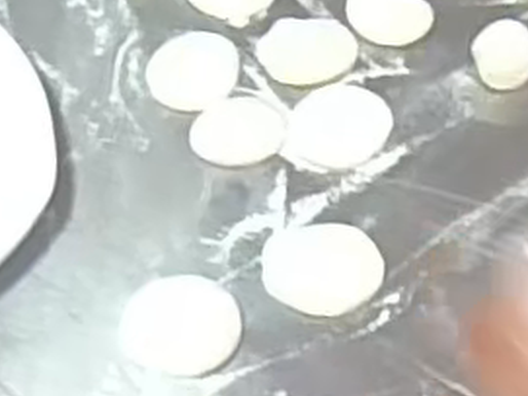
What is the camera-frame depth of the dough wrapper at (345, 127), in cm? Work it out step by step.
Opposite edges: (286, 127), (393, 127)
Physical size across the line of sight ≈ 4.4 cm
Size in the image = 393 − 286 = 107 px
Focal length ≈ 1100 px
Depth = focal length × physical size / size in the image = 1100 × 4.4 / 107 = 45.2 cm
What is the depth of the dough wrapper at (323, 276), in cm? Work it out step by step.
Opposite edges: (261, 270), (384, 270)
Physical size across the line of sight ≈ 4.6 cm
Size in the image = 384 − 261 = 123 px
Depth = focal length × physical size / size in the image = 1100 × 4.6 / 123 = 41.1 cm
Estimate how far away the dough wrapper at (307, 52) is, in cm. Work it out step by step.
Opposite edges: (255, 52), (358, 52)
Physical size across the line of sight ≈ 4.4 cm
Size in the image = 358 − 255 = 103 px
Depth = focal length × physical size / size in the image = 1100 × 4.4 / 103 = 47.0 cm
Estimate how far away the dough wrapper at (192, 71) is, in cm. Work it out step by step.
Opposite edges: (145, 71), (240, 71)
Physical size across the line of sight ≈ 4.0 cm
Size in the image = 240 − 145 = 95 px
Depth = focal length × physical size / size in the image = 1100 × 4.0 / 95 = 46.3 cm
